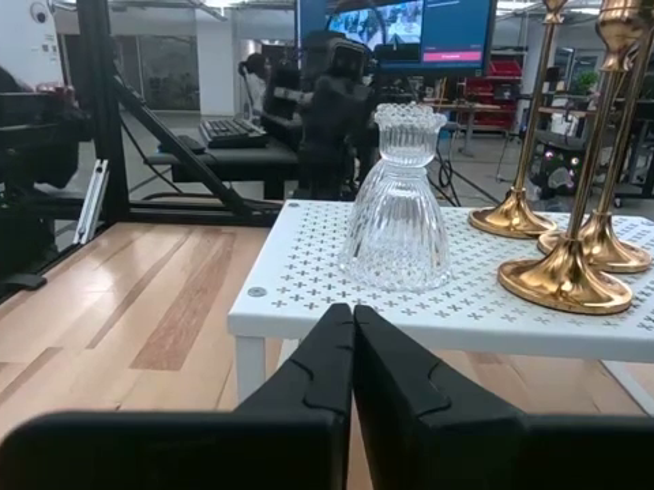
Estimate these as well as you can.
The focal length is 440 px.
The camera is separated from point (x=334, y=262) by 27 cm.
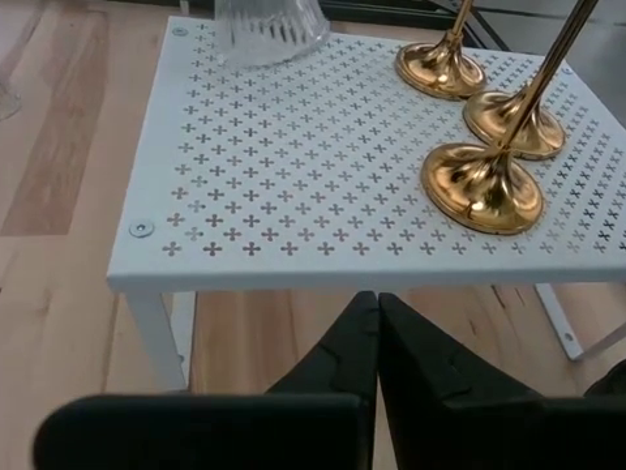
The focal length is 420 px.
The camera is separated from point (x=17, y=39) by 49 cm.
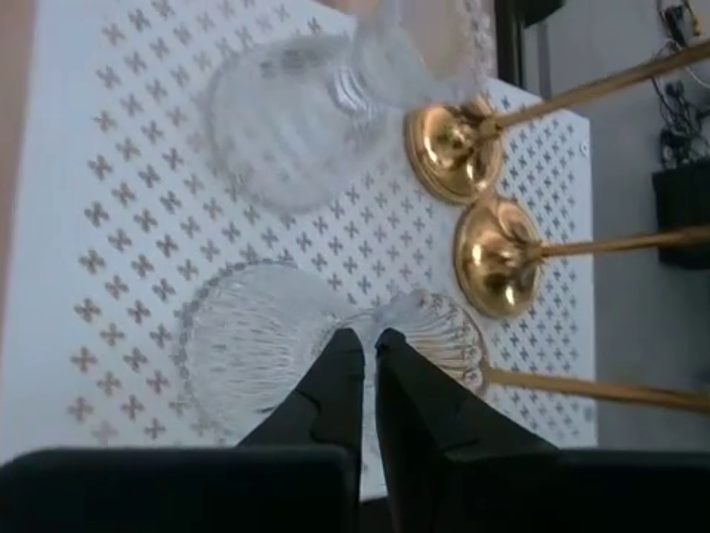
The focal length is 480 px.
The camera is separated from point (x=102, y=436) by 15 cm.
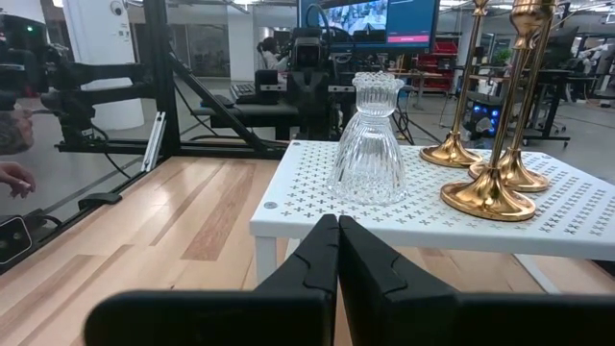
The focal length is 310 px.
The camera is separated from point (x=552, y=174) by 32 cm.
